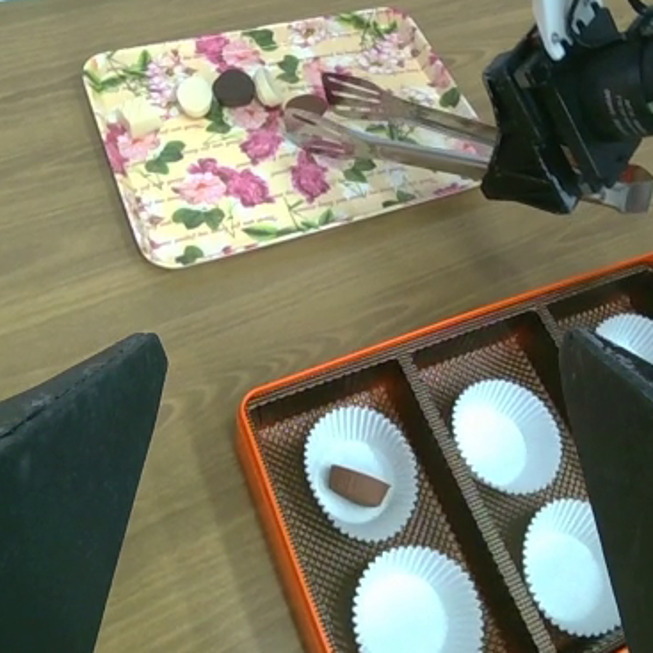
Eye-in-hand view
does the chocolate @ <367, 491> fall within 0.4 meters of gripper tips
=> Yes.
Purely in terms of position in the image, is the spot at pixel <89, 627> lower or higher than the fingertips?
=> In the image, the spot at pixel <89, 627> appears lower than the fingertips.
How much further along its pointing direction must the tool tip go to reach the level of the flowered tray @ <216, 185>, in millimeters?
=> Approximately 295 millimeters.
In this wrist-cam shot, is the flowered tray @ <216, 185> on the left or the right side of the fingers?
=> Left.
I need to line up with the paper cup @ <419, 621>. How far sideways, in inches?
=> 1 inch right.
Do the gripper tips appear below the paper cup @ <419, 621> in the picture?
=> No.
